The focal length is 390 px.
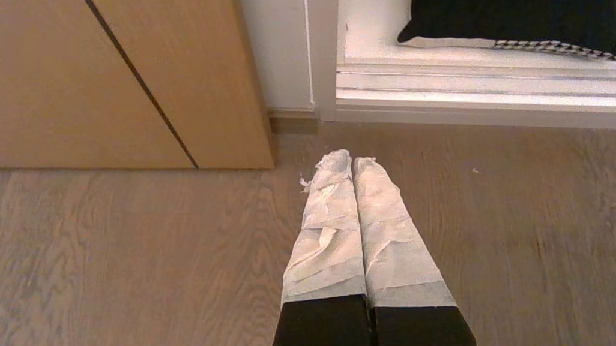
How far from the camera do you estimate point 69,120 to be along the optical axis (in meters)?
0.633

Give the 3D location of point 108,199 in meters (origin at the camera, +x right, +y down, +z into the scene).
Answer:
(-0.401, 0.053, 0.788)

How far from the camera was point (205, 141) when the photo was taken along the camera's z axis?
0.688 meters

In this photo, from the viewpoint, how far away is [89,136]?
2.226ft

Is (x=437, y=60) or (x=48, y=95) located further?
(x=437, y=60)

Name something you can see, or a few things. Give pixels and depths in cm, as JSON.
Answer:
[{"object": "black garment", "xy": [514, 8], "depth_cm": 76.3}]

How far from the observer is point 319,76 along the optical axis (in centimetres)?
72.1

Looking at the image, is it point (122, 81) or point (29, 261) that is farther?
point (29, 261)

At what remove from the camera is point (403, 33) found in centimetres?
77.5

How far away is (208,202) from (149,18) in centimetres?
40.5

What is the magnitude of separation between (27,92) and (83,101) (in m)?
0.073

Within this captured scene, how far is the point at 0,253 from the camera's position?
747 mm

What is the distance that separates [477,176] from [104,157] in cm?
73.0

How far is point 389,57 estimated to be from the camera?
82.1cm

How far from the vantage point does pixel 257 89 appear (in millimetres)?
583

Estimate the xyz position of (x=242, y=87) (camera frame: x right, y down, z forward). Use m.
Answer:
(-0.092, -0.120, 0.556)

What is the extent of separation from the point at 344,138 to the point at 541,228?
16.44 inches
